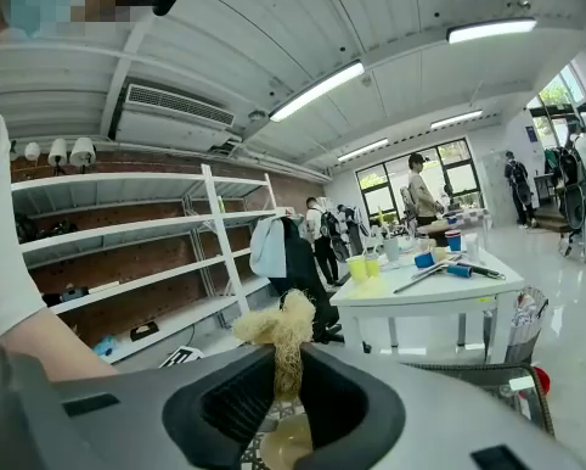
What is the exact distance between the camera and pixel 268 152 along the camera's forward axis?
3679mm

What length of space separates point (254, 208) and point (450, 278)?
9.697 feet

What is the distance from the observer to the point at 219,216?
1794 mm

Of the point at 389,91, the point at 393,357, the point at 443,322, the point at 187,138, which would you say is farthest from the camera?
the point at 389,91

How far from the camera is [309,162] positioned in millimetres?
4526

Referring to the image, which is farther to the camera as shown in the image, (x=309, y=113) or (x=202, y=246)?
(x=309, y=113)

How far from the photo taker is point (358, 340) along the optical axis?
23.21 inches

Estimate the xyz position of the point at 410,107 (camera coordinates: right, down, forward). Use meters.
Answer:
(2.261, -2.505, 2.872)

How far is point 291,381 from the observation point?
8.8cm

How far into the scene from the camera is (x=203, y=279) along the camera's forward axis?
2.087 meters

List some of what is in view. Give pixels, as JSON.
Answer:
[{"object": "scrubber", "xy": [279, 330]}, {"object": "bowl", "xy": [279, 447]}]

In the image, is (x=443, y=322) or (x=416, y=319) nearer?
(x=443, y=322)

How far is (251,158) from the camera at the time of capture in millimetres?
3019

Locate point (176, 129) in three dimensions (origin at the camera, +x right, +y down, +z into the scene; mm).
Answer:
(-1336, -1255, 1789)

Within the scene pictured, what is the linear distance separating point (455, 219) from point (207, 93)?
105.48 inches

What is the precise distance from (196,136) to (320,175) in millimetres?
3436

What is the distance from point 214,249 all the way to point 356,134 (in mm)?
3551

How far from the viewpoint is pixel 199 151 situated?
238.9cm
